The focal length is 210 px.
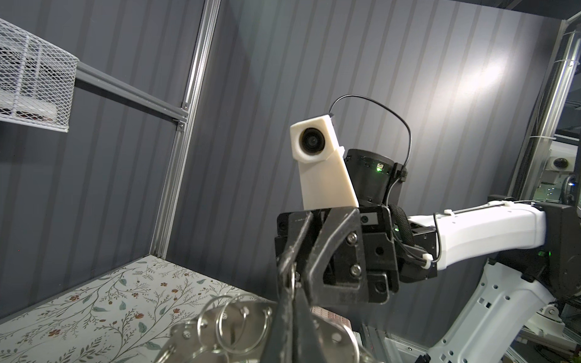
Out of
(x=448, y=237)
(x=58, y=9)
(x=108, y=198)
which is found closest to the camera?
(x=448, y=237)

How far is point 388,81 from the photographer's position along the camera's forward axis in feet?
2.042

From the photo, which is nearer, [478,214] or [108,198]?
[478,214]

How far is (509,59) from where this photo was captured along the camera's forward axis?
57.2 centimetres

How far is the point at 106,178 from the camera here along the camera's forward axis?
52.3 centimetres

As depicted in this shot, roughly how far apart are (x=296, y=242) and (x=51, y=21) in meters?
0.554

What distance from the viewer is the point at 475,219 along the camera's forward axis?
283 mm

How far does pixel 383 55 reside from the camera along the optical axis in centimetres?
62.3

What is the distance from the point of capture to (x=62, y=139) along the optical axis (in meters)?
0.421

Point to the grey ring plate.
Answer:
(245,321)

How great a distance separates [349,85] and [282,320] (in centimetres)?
67.6

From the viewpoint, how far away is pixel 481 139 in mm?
587

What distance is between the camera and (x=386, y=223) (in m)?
0.176

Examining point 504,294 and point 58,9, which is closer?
point 504,294

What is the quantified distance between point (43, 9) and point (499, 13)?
3.360ft

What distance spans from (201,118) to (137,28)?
270 millimetres

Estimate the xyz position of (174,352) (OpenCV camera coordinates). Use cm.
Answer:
(-6.2, 8.5, 11.1)

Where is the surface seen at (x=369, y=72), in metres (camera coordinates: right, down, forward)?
(0.238, -0.309, 0.630)
